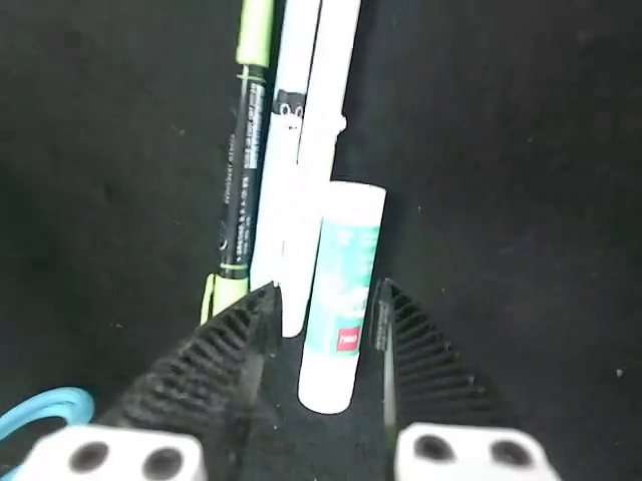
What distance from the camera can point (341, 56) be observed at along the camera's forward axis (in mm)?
150

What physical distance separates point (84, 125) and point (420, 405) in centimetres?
15.0

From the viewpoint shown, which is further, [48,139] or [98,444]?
[48,139]

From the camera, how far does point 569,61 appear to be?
0.486 feet

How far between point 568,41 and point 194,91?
0.125 meters

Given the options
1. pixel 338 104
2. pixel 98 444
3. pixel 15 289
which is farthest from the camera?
pixel 15 289

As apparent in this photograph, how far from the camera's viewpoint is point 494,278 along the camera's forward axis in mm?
169

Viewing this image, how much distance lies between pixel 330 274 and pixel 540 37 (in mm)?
103

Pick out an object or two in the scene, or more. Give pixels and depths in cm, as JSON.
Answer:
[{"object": "green-capped black marker", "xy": [239, 170], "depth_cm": 16.0}, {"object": "white-and-teal glue stick", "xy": [342, 300], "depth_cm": 15.8}]

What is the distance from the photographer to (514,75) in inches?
5.93

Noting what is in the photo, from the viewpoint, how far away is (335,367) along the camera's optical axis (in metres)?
0.165

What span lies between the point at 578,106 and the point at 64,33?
17.7 cm

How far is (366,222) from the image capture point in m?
0.151

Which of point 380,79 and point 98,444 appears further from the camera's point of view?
point 380,79

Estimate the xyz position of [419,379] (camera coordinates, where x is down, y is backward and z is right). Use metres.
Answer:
(0.030, -0.095, 0.022)

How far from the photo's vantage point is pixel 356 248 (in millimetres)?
153

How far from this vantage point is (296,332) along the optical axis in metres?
0.174

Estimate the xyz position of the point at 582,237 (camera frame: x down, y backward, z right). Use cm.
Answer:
(0.1, -16.2, 9.5)
